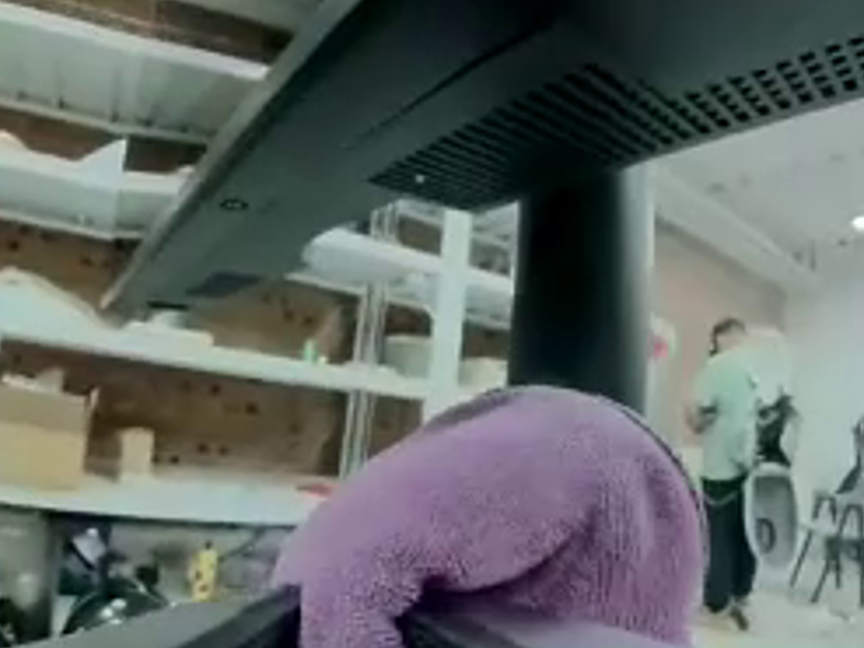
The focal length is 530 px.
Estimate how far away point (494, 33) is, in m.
0.080
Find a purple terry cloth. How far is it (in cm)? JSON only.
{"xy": [533, 506], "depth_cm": 9.6}
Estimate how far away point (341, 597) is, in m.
0.092
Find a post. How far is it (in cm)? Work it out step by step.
Pixel: (589, 239)
Opposite edges: (515, 290), (645, 290)
Size in the image = 645 − 515 = 130 px
True size ≈ 4.6 cm
Distance = focal length × true size ÷ size in the image = 530 × 4.6 ÷ 130 = 18.8 cm
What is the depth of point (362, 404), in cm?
228.0
